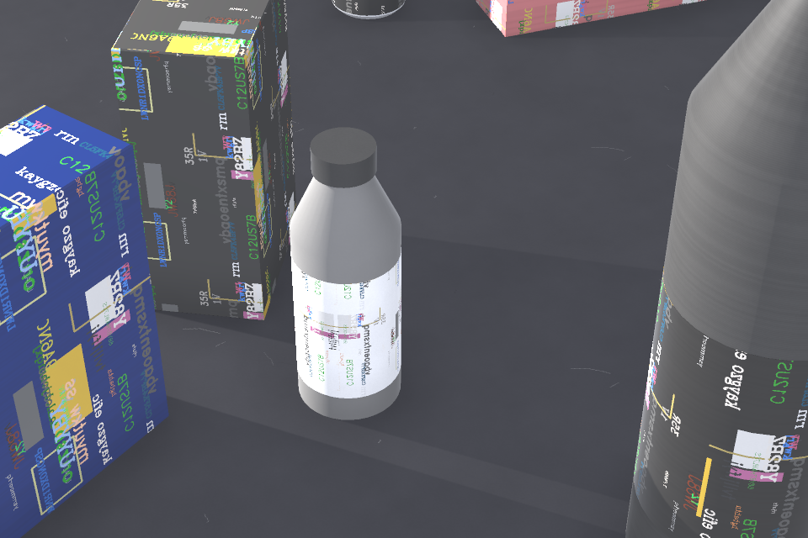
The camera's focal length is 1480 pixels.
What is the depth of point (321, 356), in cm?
71.9
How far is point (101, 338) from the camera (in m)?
0.674
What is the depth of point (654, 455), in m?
0.619
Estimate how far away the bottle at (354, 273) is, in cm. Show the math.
Physical span ≈ 5.1 cm
Endpoints: (292, 273), (401, 273)
Span in pixels = 401 - 292 = 109 px
Depth = focal length · physical span / span in pixels = 1480 · 5.1 / 109 = 69.2 cm
